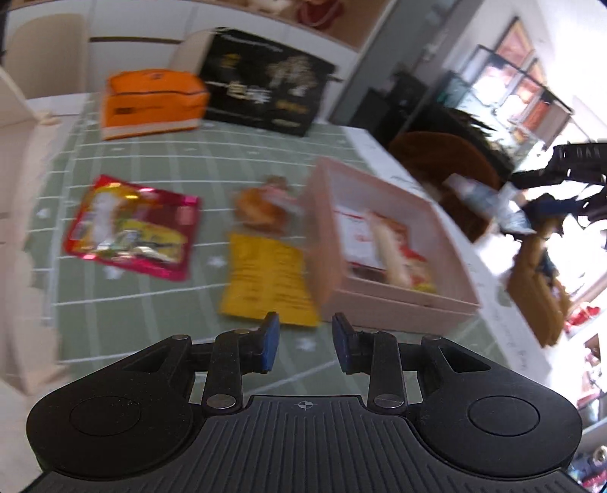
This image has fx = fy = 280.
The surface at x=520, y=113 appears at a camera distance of 2.233 m.
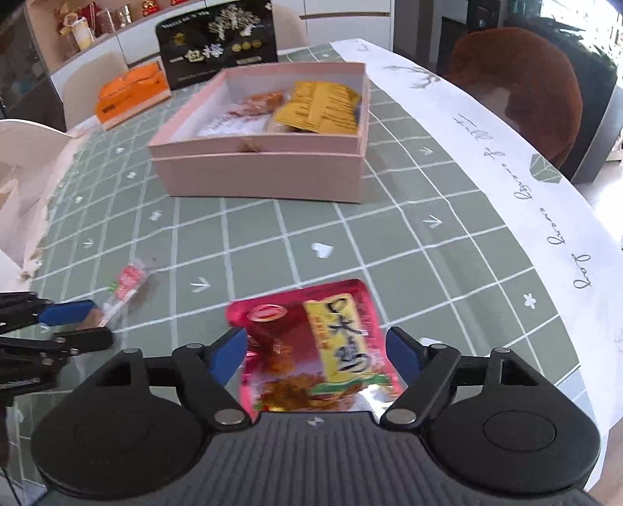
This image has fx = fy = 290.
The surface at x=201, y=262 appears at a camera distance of 0.229 m.
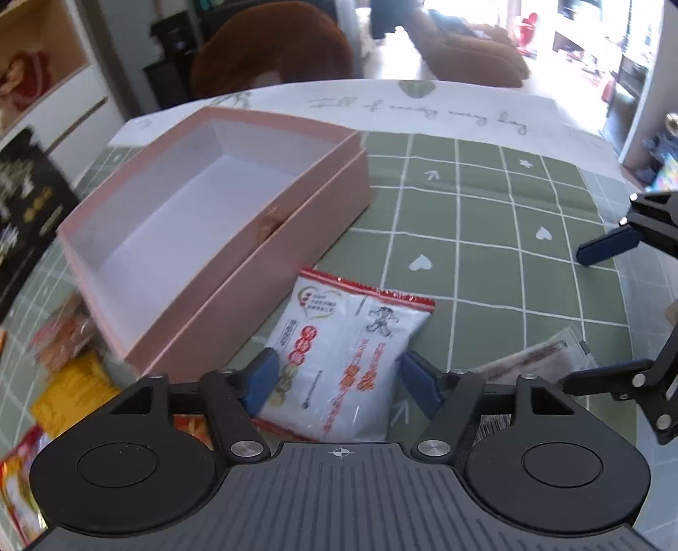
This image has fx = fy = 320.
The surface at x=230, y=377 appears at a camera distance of 0.094 m.
